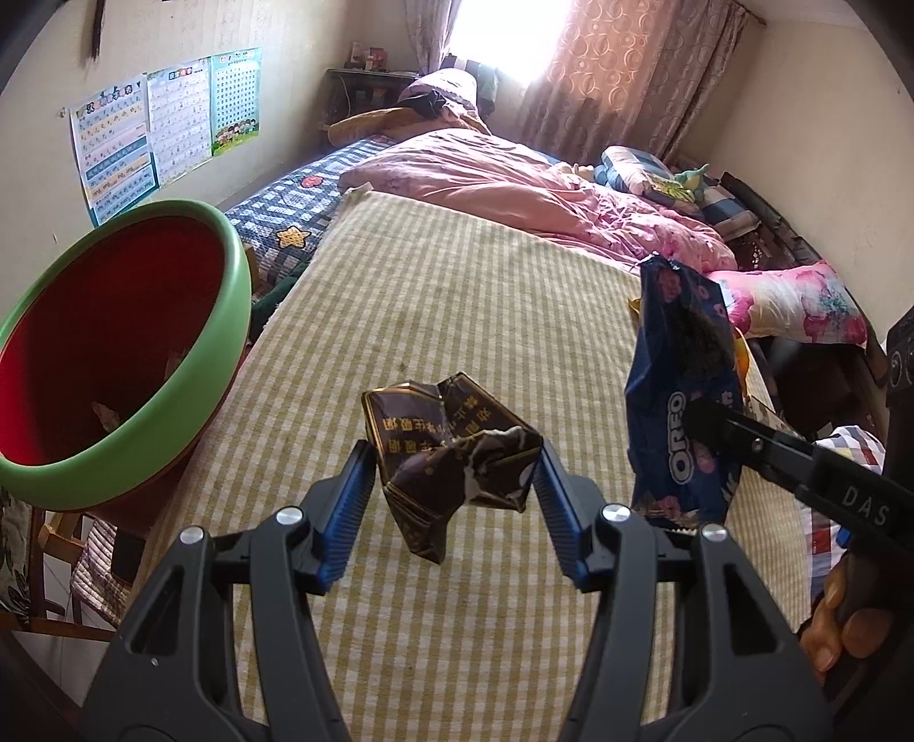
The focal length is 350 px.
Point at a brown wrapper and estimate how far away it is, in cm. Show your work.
Pixel: (449, 444)
Edges: (382, 483), (541, 440)
Apparent span = √((541 − 382)² + (483 − 440)²) = 165 px
Physical span ≈ 5.0 cm
Distance = focal length × physical span ÷ apparent span = 350 × 5.0 ÷ 165 = 10.6 cm
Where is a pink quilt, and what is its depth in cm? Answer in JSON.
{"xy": [493, 178], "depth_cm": 92.1}
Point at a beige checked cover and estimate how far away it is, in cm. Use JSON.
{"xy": [471, 648], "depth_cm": 12.4}
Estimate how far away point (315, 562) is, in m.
0.065
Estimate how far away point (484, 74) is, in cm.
195.6
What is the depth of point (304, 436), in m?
0.173
